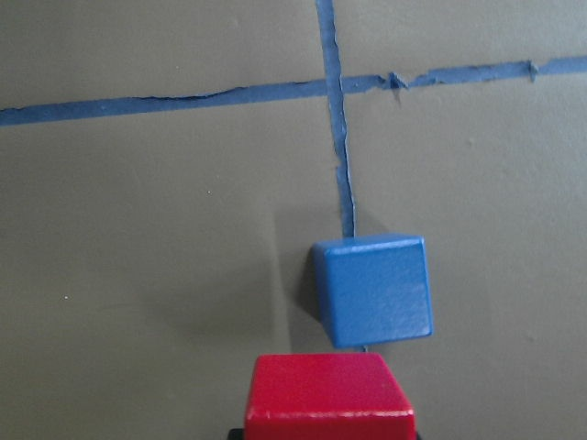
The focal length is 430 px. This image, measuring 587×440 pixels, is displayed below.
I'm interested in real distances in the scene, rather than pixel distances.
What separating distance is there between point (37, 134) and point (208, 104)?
97 millimetres

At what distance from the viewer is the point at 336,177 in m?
0.254

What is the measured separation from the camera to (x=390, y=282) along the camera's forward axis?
0.206 meters

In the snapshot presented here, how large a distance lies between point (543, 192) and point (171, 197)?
226mm

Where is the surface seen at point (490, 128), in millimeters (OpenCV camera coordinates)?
(120, -57, 261)

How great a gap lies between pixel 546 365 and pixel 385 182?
0.153 meters

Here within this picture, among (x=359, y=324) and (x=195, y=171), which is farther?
(x=195, y=171)

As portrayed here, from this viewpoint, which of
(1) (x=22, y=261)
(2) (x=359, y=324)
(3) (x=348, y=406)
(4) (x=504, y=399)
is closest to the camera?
(3) (x=348, y=406)

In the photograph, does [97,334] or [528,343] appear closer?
[97,334]

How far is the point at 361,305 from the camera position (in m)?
0.205

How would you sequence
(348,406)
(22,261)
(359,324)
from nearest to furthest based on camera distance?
(348,406) → (359,324) → (22,261)

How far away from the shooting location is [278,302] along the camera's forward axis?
0.252 m

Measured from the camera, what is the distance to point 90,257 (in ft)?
0.797

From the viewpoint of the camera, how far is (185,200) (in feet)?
0.810

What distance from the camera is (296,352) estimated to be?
0.253 metres

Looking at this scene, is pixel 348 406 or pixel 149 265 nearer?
pixel 348 406

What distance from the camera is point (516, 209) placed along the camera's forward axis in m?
0.263

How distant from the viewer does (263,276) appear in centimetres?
25.1

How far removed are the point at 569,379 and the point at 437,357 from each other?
0.087 meters

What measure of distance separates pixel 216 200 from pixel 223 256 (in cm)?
3.3

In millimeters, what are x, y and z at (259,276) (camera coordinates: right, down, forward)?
(-20, 32, 251)

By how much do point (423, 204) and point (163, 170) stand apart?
15.5cm

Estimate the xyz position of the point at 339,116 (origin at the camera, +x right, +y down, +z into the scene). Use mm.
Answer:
(27, -63, 254)
